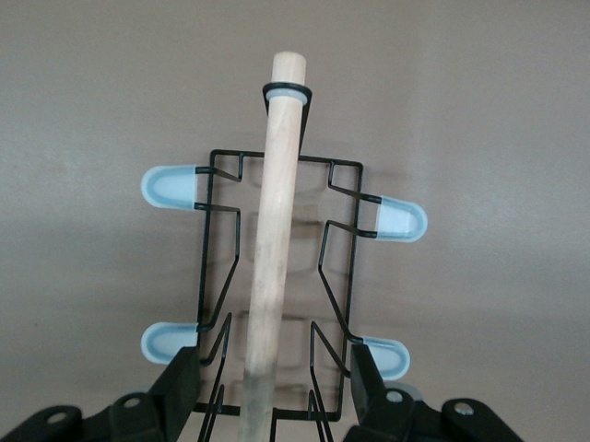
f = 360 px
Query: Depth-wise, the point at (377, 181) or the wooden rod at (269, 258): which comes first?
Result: The wooden rod at (269, 258)
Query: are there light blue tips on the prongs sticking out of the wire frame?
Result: yes, light blue ones
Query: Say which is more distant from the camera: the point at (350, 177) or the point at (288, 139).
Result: The point at (350, 177)
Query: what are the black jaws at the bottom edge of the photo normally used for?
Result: gripping and picking things up
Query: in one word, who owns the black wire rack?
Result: unknown
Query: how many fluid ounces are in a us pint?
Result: 16 fluid ounces
